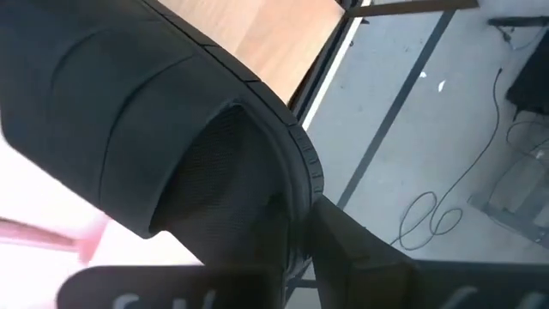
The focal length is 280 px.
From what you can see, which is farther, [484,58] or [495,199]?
[495,199]

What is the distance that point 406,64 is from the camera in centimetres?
141.1

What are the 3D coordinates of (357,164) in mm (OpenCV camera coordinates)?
(476, 39, 1563)

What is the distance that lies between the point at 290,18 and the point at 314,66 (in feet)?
0.221

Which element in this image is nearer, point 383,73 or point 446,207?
point 383,73

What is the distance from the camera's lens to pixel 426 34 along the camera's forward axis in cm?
138.1

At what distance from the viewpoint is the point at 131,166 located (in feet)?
0.325

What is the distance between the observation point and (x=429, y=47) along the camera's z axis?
1.421m

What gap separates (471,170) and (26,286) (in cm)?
240.1

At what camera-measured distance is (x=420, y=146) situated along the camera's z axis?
169.3 centimetres

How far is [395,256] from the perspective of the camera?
6.2cm

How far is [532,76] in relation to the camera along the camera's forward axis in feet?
5.678

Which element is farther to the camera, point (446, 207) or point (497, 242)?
point (497, 242)

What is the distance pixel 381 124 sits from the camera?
150.8 cm

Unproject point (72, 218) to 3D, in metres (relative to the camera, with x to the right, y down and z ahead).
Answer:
(-0.163, 0.050, 0.224)

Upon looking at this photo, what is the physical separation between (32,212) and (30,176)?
0.031 m

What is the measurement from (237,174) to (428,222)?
233.5 centimetres
